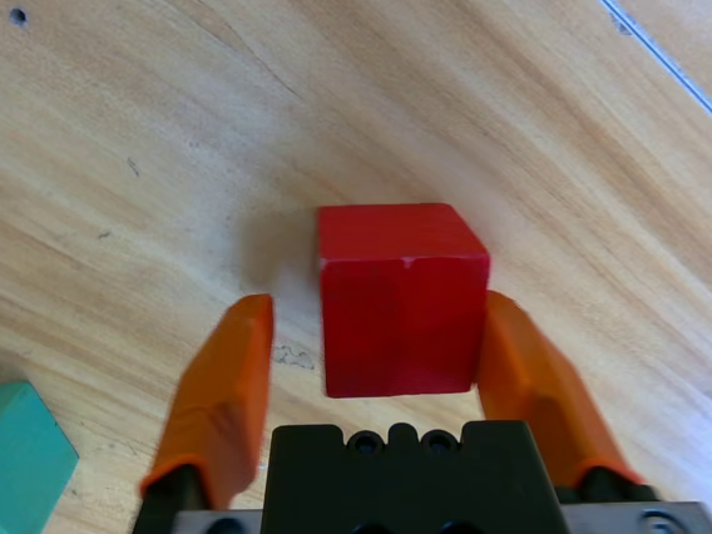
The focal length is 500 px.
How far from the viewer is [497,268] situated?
16.2 centimetres

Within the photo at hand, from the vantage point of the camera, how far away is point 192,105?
0.436ft

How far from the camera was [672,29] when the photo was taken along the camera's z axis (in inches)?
5.37

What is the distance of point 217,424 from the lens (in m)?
0.09

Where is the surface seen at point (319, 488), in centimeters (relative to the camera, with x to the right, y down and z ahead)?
(-0.5, 3.2, 6.9)

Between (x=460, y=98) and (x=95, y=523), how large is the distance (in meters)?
0.21

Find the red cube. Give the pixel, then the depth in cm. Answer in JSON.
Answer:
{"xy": [401, 298], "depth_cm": 11.1}

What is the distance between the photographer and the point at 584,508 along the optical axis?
74 mm

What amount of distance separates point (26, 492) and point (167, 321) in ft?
0.23

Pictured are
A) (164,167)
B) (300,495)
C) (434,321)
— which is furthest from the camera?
(164,167)

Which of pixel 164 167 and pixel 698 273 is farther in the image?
pixel 698 273

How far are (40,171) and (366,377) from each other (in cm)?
10.8

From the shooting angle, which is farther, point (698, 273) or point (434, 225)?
point (698, 273)

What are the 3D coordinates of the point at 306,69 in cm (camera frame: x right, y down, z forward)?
(-1.3, -5.2, 13.2)

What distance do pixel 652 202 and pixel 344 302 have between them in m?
0.11

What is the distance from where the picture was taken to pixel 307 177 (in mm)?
144

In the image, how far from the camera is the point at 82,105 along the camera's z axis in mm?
130

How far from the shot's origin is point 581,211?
0.16m
